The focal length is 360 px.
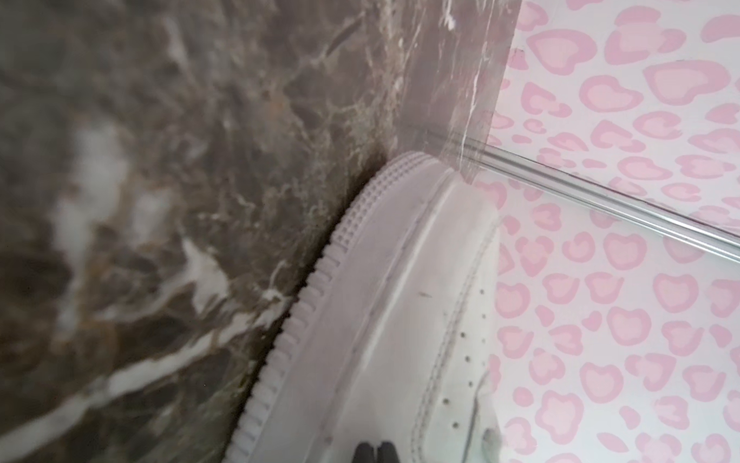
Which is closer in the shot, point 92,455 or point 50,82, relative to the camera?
point 50,82

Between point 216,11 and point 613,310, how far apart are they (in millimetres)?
795

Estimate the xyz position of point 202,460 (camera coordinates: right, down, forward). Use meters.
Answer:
(-0.046, 0.059, 0.097)

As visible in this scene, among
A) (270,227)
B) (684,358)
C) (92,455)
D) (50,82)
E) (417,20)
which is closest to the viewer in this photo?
(50,82)

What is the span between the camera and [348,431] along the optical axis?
94mm

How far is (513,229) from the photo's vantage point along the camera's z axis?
0.72 meters

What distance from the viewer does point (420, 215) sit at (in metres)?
0.12

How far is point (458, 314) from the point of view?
11.1 cm

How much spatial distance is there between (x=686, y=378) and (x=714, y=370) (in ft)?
0.15

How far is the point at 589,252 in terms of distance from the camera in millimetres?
691

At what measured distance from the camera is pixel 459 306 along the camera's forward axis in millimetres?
112

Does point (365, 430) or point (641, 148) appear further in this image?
point (641, 148)

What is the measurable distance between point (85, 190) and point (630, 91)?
0.56 meters

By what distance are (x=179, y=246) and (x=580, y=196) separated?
0.76 metres

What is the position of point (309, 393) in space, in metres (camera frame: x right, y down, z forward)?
(-0.017, 0.042, 0.098)

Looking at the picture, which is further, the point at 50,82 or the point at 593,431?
the point at 593,431

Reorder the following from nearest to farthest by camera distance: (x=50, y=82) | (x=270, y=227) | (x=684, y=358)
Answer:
(x=50, y=82) → (x=270, y=227) → (x=684, y=358)

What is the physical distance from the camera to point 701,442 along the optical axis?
1.996 ft

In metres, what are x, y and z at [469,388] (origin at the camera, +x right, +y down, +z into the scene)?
(0.030, 0.045, 0.108)

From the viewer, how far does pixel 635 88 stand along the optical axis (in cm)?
44.4

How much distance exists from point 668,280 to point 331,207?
2.574 feet

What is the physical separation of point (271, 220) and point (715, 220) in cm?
80.8

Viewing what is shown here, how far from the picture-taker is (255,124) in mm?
69
